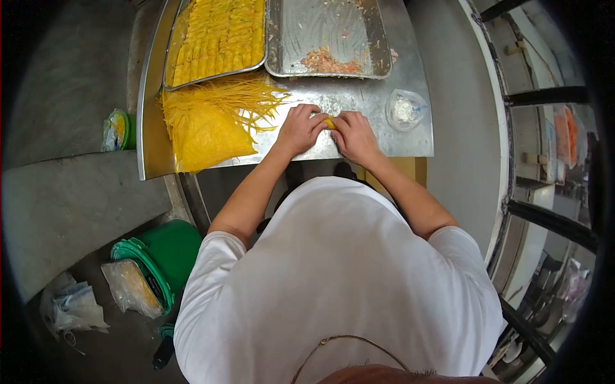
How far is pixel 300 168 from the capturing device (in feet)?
4.523

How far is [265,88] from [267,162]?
226 millimetres

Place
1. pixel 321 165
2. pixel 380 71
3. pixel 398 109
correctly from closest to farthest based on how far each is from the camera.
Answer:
pixel 380 71, pixel 398 109, pixel 321 165

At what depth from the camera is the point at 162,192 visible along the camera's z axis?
1.048m

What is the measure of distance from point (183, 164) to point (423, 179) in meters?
1.424

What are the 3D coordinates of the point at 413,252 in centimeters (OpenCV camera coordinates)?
(13.9, 7.8, 21.3)

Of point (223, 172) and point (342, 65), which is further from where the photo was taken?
point (223, 172)

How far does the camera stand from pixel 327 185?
391 millimetres

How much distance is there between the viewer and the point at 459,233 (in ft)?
0.911

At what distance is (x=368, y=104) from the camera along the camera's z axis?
0.509m

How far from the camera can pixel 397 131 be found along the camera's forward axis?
52.0cm

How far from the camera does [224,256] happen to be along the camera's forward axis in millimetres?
279

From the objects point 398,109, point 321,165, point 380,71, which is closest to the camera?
point 380,71

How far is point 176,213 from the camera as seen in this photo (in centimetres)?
114.0

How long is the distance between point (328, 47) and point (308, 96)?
173 mm

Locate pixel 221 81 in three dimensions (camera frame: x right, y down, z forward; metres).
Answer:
(-0.237, -0.319, 0.472)

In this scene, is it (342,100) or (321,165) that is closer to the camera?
(342,100)

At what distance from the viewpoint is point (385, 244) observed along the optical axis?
0.775 feet

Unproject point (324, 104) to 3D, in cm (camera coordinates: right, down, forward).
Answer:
(5.9, -24.0, 50.9)

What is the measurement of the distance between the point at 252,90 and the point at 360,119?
304 mm

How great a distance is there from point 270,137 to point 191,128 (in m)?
0.243

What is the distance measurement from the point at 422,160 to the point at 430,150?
2.614 ft

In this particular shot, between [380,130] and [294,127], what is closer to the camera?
[294,127]
